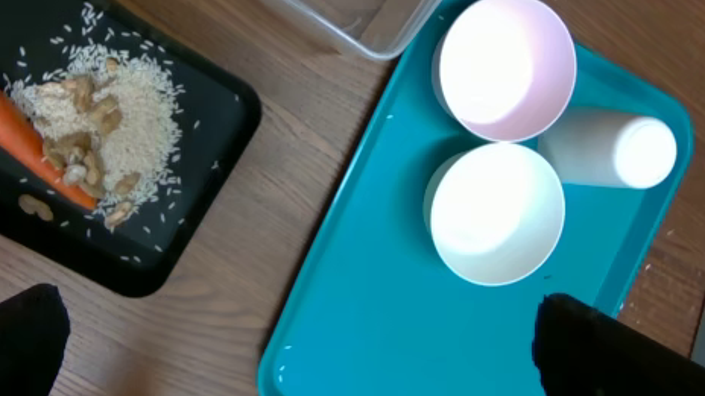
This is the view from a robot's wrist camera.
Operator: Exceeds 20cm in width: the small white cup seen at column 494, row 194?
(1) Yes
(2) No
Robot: 2
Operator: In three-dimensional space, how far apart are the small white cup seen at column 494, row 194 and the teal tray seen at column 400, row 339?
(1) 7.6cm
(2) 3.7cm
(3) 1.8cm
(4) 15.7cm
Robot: 4
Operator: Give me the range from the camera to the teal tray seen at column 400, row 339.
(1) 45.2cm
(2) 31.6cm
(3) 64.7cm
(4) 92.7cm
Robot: 1
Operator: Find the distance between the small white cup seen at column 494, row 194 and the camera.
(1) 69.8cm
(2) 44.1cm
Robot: 2
